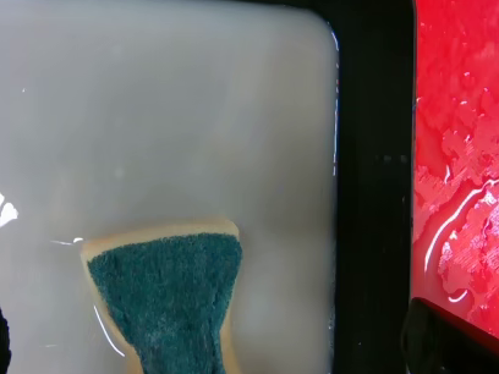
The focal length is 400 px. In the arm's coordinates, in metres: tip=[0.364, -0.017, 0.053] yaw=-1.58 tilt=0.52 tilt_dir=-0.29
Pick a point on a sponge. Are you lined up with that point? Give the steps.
Sponge: pixel (163, 269)
Spot straight below the gripper: (185, 285)
Gap right in the image ≈ -0.008 m
Gap up in the image ≈ 0.005 m
Image right, in the arm's axes = (cos(yaw), sin(yaw)) = (cos(-1.58), sin(-1.58)) = (-0.009, -1.000)
Image up, in the arm's axes = (-sin(yaw), cos(yaw)) = (1.000, -0.009)
Move = gap right * image right + gap up * image up = -0.008 * (-0.009, -1.000) + 0.005 * (1.000, -0.009) = (0.005, 0.008) m
Goal = tip + move = (0.364, -0.017) + (0.005, 0.008) = (0.369, -0.009) m
Length of the move = sqrt(0.005^2 + 0.008^2) = 0.009 m
Lined up (within 0.02 m)? 0.009 < 0.02, so yes
